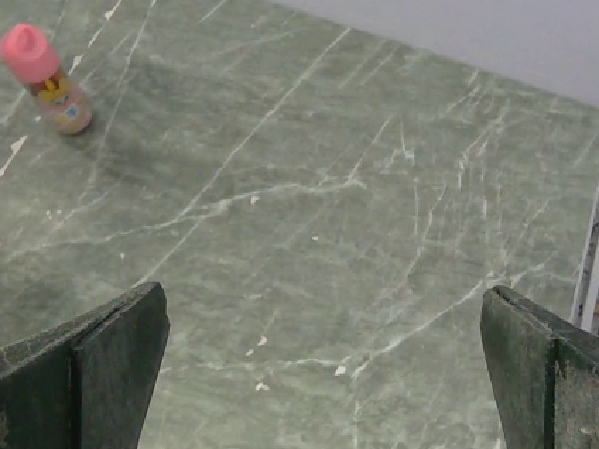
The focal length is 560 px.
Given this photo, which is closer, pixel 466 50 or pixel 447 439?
pixel 447 439

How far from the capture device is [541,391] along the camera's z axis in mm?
102

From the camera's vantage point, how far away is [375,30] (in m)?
0.660

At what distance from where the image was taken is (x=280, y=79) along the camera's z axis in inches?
25.26

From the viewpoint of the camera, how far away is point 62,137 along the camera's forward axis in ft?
2.031

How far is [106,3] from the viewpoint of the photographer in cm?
69.1

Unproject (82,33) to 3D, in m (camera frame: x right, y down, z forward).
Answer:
(-0.254, -0.225, 0.674)

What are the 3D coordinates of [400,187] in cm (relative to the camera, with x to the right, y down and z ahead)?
(10.8, -4.0, 58.5)

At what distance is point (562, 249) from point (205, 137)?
39.6cm

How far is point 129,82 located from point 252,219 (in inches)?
8.80

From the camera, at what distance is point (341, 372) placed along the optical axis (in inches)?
20.18

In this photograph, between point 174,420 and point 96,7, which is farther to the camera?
point 96,7

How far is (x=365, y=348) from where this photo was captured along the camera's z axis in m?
0.520

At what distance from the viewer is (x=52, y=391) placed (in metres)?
0.090

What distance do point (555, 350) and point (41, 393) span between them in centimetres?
8.6

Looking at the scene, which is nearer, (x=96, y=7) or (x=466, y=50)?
(x=466, y=50)

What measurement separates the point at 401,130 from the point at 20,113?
1.376ft

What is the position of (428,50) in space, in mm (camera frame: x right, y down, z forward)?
(154, -208, 652)

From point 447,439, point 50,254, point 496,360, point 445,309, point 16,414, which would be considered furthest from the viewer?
point 50,254

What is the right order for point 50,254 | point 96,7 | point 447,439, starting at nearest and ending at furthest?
point 447,439
point 50,254
point 96,7

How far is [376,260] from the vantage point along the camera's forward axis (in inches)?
21.80

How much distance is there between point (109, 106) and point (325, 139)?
0.242 meters

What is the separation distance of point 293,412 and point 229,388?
6.2cm
